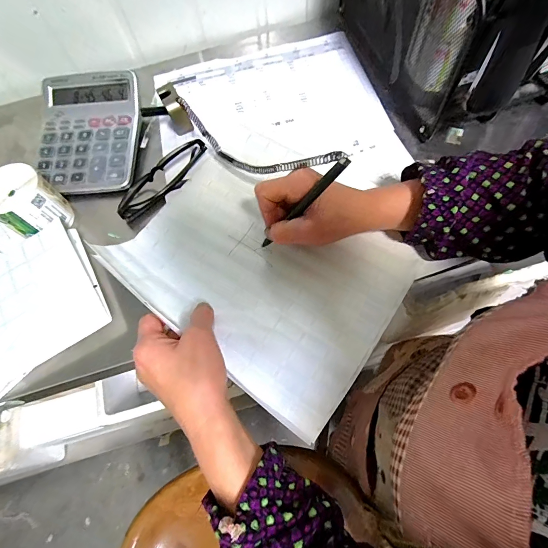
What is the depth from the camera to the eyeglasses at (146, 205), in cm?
40.4
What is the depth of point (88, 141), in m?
0.415
